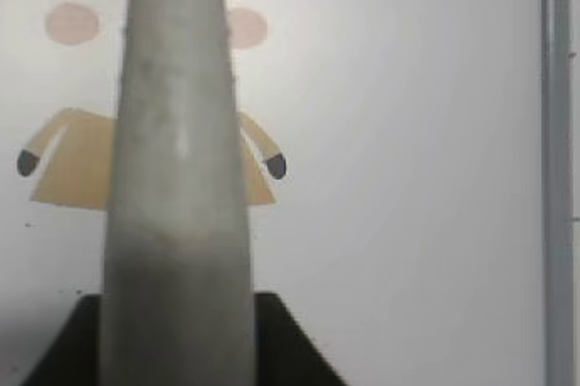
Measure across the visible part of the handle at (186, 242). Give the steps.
Actual size ≈ 1.6 cm
Edges: (106, 242), (249, 242)
Apparent size = 249 - 106 = 143 px
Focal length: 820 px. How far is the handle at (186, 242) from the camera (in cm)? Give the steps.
Depth = focal length · actual size / apparent size = 820 · 1.6 / 143 = 9.2 cm
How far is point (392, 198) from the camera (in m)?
0.213
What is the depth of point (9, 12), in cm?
20.7
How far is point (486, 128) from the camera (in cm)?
21.6
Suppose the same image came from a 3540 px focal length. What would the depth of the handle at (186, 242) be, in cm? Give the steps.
Depth = focal length · actual size / apparent size = 3540 · 1.6 / 143 = 39.6 cm
